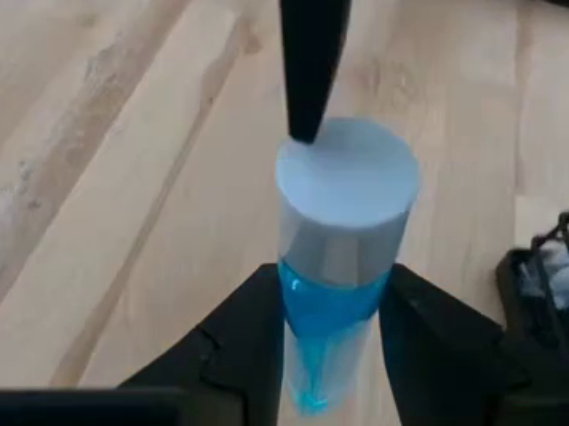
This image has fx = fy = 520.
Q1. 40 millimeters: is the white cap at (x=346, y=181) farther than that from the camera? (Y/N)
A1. Y.

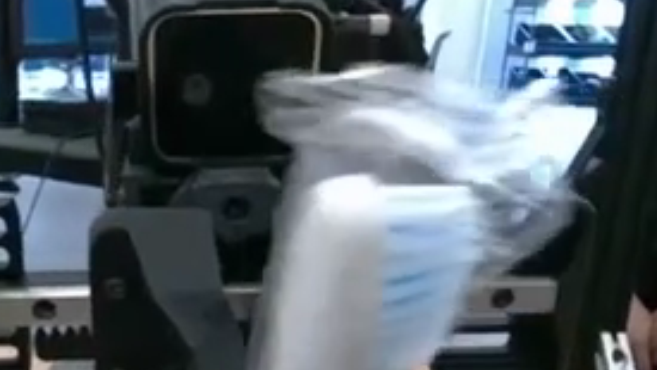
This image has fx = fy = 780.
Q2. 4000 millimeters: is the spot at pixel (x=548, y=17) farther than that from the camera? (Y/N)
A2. Y.

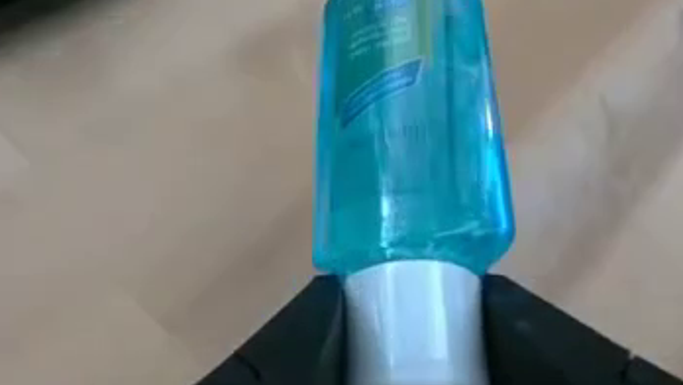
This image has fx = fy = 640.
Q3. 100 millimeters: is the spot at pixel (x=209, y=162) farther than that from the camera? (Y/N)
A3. Y.

